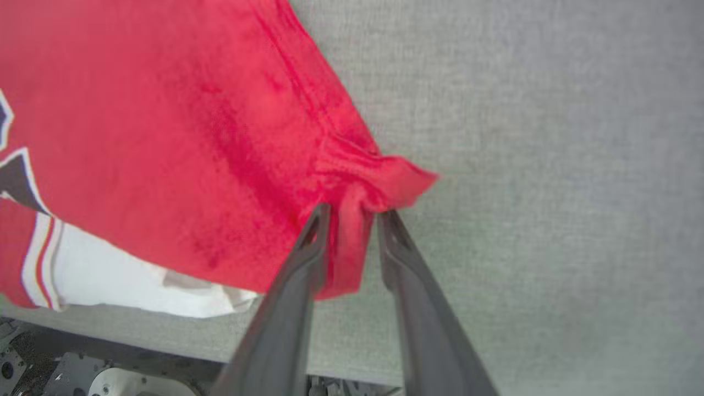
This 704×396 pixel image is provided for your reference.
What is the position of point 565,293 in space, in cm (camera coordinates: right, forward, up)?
(9.9, 12.1, -4.6)

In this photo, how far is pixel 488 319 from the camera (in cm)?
12.2

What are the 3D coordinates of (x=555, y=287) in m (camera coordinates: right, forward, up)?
(0.095, 0.122, -0.043)

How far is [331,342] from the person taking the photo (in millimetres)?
127

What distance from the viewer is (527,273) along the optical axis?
0.402 feet

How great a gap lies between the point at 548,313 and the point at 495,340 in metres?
0.03

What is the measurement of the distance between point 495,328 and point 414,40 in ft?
0.45

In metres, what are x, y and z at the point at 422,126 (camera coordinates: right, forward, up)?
(0.032, 0.118, 0.030)

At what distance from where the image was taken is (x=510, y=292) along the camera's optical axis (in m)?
0.12

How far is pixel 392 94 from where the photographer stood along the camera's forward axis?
0.12 m

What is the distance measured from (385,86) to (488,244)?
85 mm

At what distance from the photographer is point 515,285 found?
0.12m

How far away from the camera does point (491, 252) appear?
119 millimetres

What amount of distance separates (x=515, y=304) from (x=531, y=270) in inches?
0.71

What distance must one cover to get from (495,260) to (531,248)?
0.02 meters

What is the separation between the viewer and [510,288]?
0.403ft

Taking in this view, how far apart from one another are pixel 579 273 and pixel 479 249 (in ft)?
0.16

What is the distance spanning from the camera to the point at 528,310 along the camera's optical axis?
124 mm
